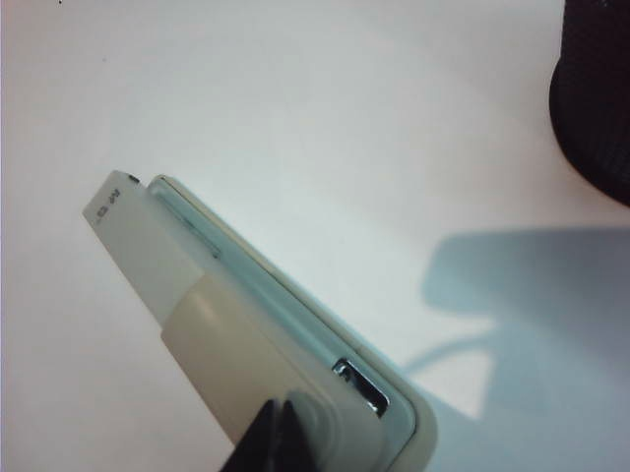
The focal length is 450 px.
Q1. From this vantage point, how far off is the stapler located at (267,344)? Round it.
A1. 5 inches.

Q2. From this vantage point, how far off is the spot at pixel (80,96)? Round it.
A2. 10 inches.

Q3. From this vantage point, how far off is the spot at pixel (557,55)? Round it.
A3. 6 inches.

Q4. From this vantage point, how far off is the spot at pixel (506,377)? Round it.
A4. 5 inches.

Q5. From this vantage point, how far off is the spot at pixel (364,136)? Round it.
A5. 7 inches.

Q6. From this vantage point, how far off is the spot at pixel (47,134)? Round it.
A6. 10 inches.

